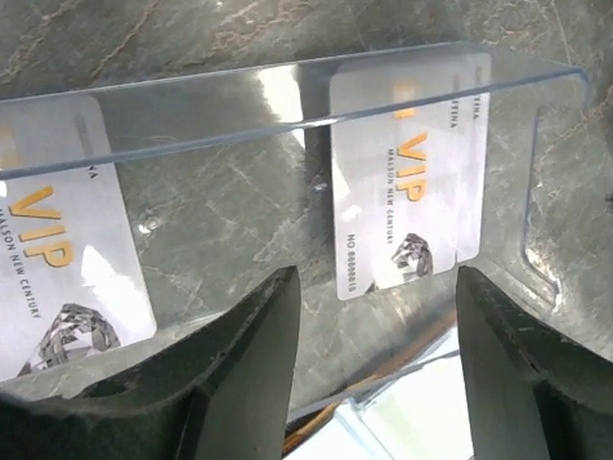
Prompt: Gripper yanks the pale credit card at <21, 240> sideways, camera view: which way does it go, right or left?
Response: Right.

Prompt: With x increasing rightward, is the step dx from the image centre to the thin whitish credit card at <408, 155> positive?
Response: Yes.

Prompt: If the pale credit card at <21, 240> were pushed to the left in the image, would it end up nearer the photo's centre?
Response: No.

